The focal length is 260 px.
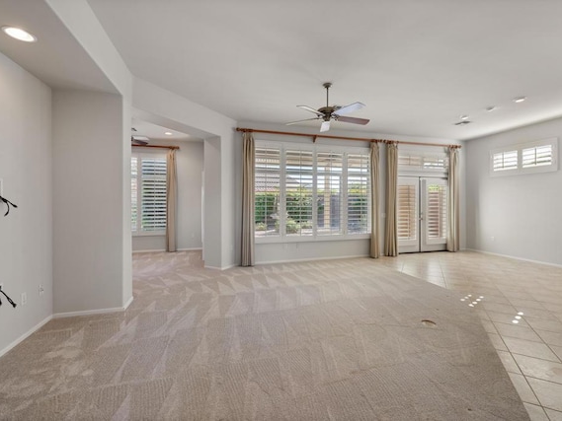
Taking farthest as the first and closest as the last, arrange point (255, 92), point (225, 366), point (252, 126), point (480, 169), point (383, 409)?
point (480, 169), point (252, 126), point (255, 92), point (225, 366), point (383, 409)

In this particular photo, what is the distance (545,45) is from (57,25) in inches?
185

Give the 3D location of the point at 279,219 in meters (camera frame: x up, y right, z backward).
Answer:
(-0.20, -0.05, -5.81)

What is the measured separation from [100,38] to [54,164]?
1.49 m

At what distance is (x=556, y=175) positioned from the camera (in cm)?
551

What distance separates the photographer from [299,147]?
5.97 metres

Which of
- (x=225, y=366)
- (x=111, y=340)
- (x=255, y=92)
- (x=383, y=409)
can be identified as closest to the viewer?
(x=383, y=409)

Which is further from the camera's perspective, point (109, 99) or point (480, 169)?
point (480, 169)

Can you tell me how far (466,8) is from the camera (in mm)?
2362

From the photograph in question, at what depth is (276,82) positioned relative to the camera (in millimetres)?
3852

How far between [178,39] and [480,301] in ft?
16.4

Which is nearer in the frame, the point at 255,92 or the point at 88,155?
the point at 88,155

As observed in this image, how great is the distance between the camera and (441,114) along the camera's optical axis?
5.27m

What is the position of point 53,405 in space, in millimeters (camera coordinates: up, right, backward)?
(-1288, -1496, -1737)

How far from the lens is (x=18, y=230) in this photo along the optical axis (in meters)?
2.57

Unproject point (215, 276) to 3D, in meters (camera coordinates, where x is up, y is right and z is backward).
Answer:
(-1.20, -1.18, -4.78)

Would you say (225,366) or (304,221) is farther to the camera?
(304,221)

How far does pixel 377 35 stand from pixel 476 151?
6.11 m

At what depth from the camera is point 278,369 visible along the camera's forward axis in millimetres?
2127

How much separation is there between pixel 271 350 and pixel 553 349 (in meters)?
2.59

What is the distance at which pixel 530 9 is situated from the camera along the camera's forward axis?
237 cm

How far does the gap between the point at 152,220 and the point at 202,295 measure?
4199mm

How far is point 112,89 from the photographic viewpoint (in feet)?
9.97
